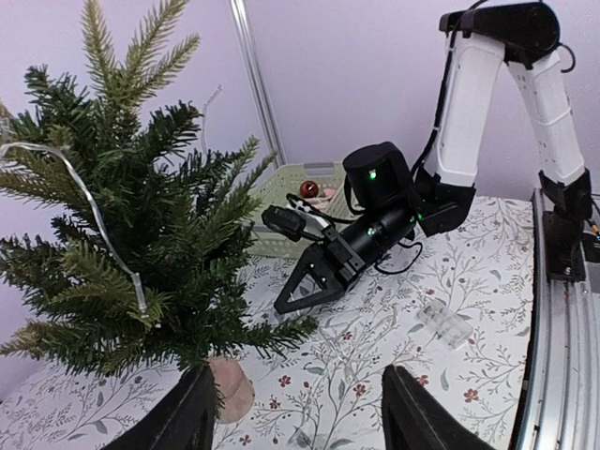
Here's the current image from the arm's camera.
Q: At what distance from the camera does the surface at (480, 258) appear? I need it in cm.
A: The surface at (480, 258) sits about 47.2 cm away.
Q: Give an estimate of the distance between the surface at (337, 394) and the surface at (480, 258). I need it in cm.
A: The distance is about 32.4 cm.
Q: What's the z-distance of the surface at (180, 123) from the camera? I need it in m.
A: Approximately 0.199 m.
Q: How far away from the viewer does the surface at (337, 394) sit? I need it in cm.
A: Close to 33.9 cm.
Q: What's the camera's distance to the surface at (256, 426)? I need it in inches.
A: The surface at (256, 426) sits about 12.6 in away.
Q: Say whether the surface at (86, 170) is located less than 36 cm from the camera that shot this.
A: yep
